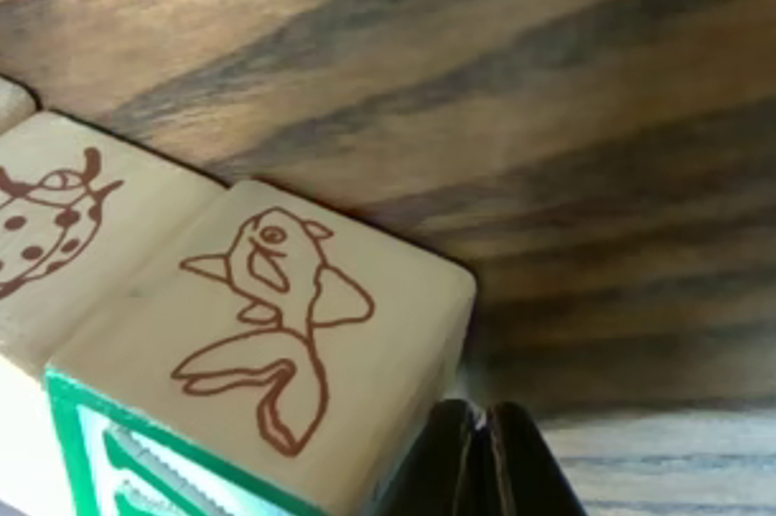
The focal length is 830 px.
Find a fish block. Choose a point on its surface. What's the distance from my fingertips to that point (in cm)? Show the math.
Where the fingertips would meet: pixel (469, 444), depth: about 9.5 cm
Fish block: pixel (250, 382), depth: about 7.4 cm
Ahead = object depth - fingertip depth = 7.4 - 9.5 = -2.1 cm
Right of the fingertips: about -2.0 cm
Down from the fingertips: about -1.3 cm
Distance = sqrt(ahead^2 + right^2 + down^2) = sqrt((-2.1)^2 + (-2.0)^2 + (-1.3)^2) = 3.2 cm
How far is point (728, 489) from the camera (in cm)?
9.4
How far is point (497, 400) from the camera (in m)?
0.10
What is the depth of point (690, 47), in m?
0.07
